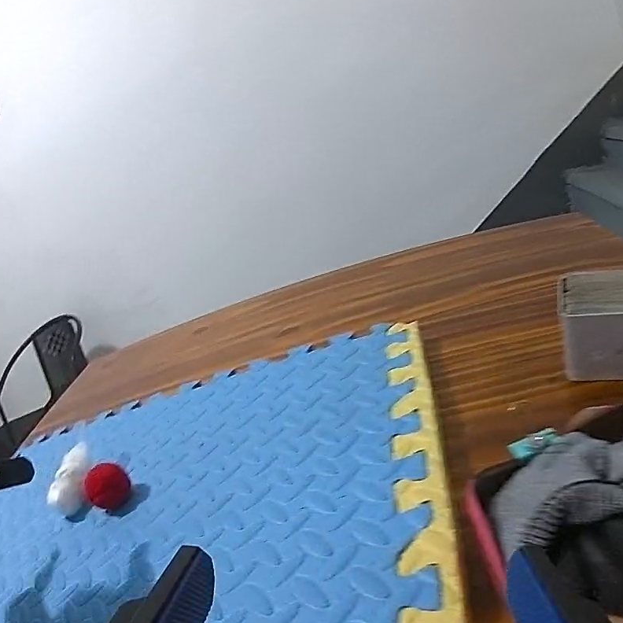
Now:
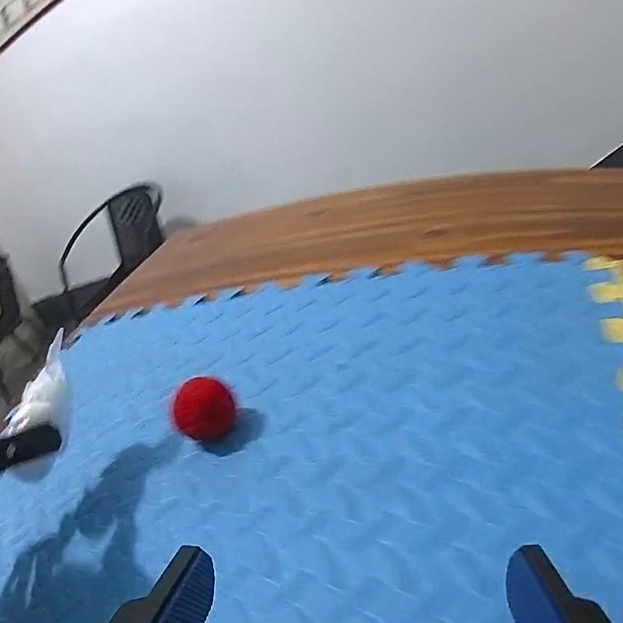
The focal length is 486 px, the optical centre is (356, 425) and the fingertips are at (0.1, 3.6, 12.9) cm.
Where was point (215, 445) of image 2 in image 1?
[117, 511]
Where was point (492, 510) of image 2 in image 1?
[283, 513]
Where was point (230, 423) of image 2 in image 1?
[127, 494]
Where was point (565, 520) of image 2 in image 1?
[331, 510]
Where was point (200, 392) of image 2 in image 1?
[104, 472]
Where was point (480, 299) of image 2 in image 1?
[301, 376]
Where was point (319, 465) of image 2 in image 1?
[182, 508]
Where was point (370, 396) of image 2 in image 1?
[217, 459]
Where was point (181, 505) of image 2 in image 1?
[96, 551]
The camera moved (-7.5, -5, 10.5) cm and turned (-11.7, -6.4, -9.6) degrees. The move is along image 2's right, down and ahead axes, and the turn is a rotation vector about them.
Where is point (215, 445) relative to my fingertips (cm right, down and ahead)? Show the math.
Same point in image 1: (117, 511)
Lens distortion: too large to triangulate
Depth by eye ≈ 29.0 cm
Right of the camera ≈ -8.7 cm
Down from the camera ≈ 1.2 cm
From the fingertips = (right, down, depth) - fingertips = (-8.7, 1.2, 29.0) - (0.1, 3.6, 12.9) = (-8.8, -2.4, 16.1) cm
Between the fingers? no
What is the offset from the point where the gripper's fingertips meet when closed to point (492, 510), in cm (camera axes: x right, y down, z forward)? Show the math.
Same point in image 1: (283, 513)
Lens distortion: small
With the camera's turn undone = (283, 513) rotated by (11.7, 6.4, 9.6) degrees = (333, 404)
Shift in x = 333 - 492 = -159 px
Pixels from centre = 333 - 356 = -23 px
Depth = (focal length * move right - pixels from centre * move ahead) / shift = (486 * (-7.5) - (-23) * 10.5) / (-159) = (-3645 - (-241.5)) / (-159) = -3403.5 / (-159) = 21.4 cm
Right of the camera ≈ 6.2 cm
Down from the camera ≈ 3.9 cm
From the fingertips = (right, down, depth) - fingertips = (6.2, 3.9, 21.4) - (0.1, 3.6, 12.9) = (6.1, 0.3, 8.5) cm
Between the fingers? no
